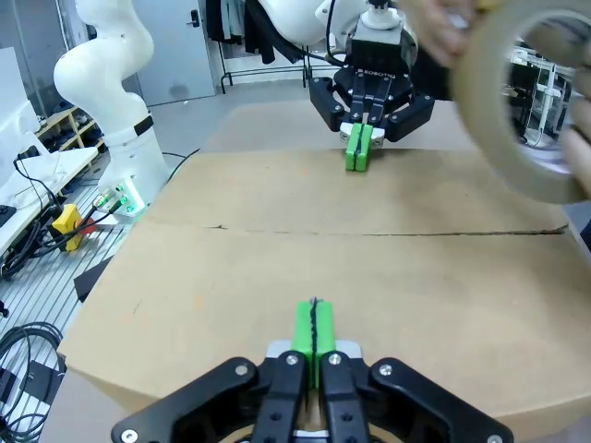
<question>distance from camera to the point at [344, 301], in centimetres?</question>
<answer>16.3 centimetres</answer>
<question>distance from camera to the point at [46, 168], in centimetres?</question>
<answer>83.2 centimetres</answer>
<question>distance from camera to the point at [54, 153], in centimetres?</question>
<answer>91.2 centimetres</answer>
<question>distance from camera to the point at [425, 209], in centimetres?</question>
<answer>23.0 centimetres</answer>
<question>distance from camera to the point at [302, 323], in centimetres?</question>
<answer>12.9 centimetres</answer>
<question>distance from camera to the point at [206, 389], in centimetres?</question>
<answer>9.2 centimetres</answer>
